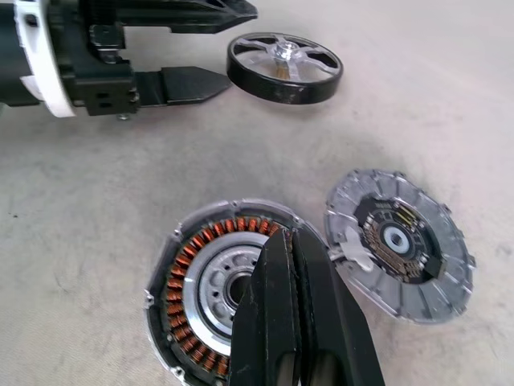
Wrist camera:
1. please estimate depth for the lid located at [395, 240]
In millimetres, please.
169
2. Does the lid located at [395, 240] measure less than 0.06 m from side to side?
Nope
